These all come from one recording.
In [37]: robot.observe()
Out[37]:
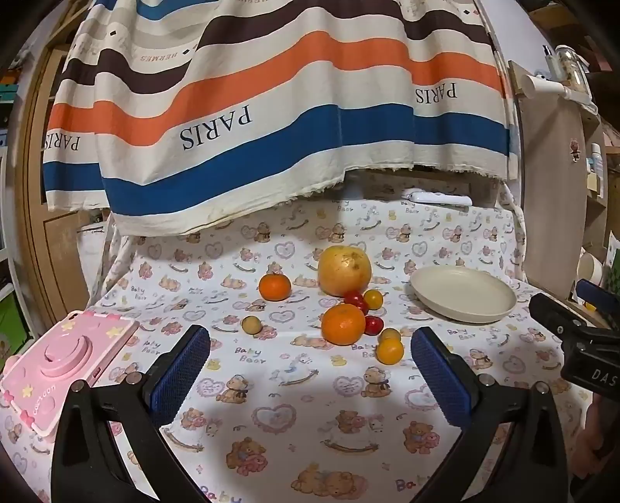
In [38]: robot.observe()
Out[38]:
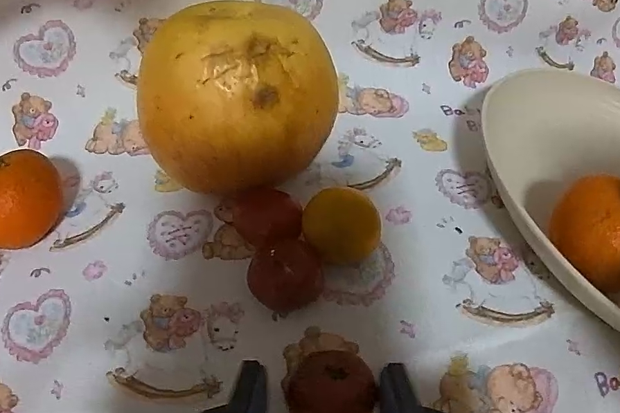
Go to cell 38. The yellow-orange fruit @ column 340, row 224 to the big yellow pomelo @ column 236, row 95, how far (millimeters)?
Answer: 58 mm
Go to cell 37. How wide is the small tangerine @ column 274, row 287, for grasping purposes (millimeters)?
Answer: 52 mm
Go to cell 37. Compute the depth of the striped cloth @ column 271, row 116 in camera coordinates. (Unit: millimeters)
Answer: 313 mm
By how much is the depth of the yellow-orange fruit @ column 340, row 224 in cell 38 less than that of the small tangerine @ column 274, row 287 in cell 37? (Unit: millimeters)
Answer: 204 mm
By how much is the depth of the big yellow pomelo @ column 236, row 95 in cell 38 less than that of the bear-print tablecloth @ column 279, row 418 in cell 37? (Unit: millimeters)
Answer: 26 mm
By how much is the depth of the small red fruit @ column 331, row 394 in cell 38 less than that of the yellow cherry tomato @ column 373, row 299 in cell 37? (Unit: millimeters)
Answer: 211 mm
